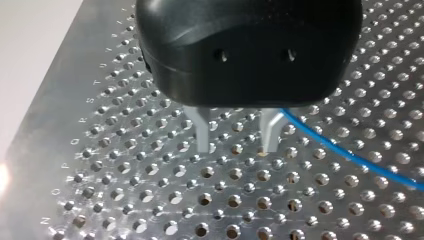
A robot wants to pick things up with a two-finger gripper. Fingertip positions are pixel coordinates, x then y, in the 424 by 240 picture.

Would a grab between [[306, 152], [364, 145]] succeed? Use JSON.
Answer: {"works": false, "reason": "slips"}

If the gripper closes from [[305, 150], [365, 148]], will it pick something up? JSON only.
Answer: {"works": false, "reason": "slips"}

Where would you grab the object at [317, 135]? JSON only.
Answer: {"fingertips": [[327, 174], [342, 126]]}

